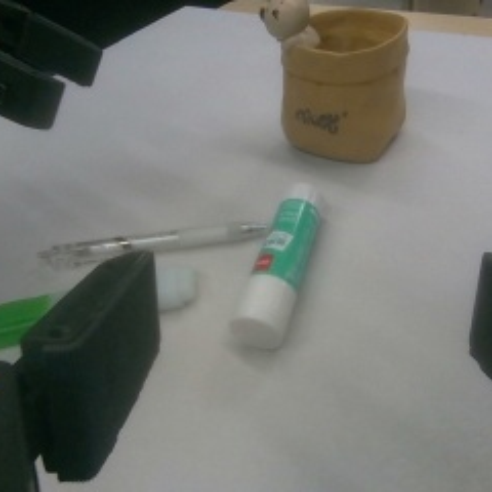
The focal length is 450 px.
(1) Quick one: the cylindrical plastic glue stick near (261,320) wider than 5 centimetres?
[A] Yes
[B] No
Solution: B
(2) In the photo, does the tan pouch-like holder near (343,109) lie right or left of the cylindrical plastic glue stick near (261,320)?
[A] left
[B] right
Solution: B
(3) Down or up in the picture: which way must the cylindrical plastic glue stick near (261,320) go to end up at the tan pouch-like holder near (343,109)?
[A] down
[B] up
Solution: B
